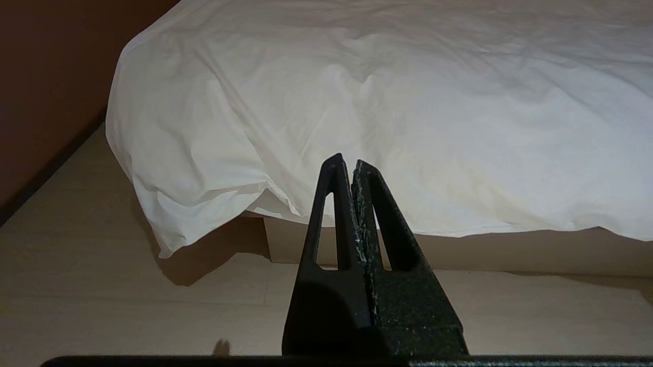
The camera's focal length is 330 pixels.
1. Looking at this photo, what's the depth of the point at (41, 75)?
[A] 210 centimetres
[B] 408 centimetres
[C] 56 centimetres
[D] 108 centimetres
[D] 108 centimetres
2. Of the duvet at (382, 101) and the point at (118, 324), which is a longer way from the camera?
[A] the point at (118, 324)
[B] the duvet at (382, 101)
[A] the point at (118, 324)
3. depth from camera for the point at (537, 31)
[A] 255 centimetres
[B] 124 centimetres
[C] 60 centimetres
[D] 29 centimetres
[C] 60 centimetres
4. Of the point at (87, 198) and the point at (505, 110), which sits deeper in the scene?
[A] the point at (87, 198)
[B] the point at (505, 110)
[A] the point at (87, 198)
